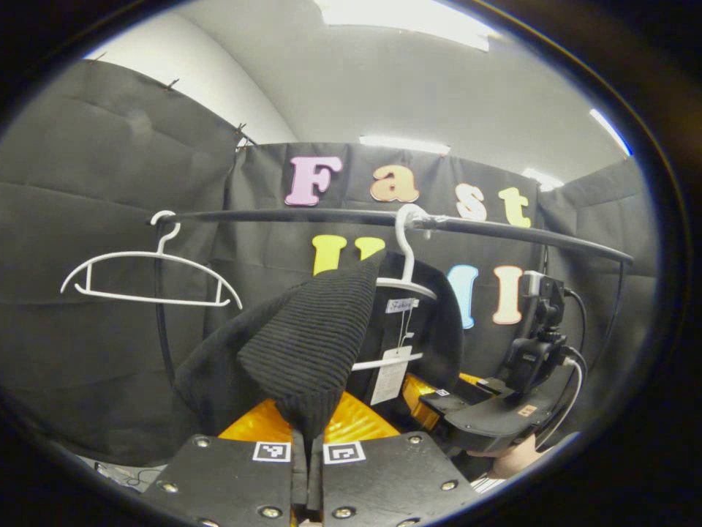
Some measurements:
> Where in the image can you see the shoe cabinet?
not found
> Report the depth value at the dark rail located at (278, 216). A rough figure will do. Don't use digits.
twenty-nine centimetres
